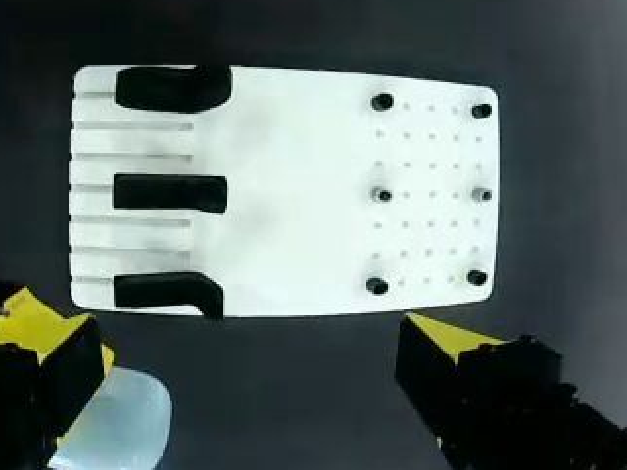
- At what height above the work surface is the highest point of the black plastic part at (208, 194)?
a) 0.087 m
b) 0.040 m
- b
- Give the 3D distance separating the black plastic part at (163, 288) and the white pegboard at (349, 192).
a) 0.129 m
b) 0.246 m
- a
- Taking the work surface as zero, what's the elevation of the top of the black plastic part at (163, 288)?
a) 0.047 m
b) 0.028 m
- a
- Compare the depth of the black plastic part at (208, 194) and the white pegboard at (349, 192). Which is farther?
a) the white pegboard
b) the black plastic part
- a
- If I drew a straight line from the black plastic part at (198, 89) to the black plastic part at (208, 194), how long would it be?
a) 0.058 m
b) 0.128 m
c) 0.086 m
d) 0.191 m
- a
